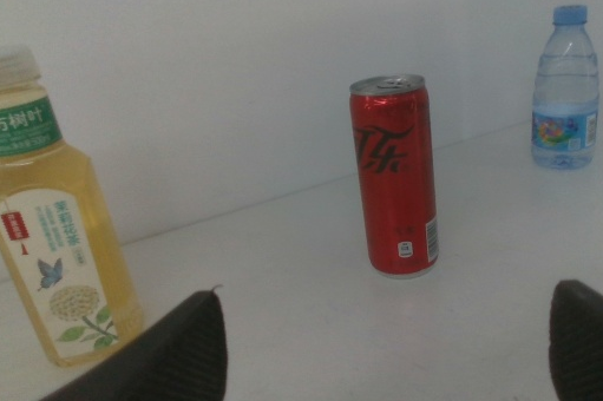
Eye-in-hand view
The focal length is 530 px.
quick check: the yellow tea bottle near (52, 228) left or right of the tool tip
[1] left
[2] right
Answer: 1
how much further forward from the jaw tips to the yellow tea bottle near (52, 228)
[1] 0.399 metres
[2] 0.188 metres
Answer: 2
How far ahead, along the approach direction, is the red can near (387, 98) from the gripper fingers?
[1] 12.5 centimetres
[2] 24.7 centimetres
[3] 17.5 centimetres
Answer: 2
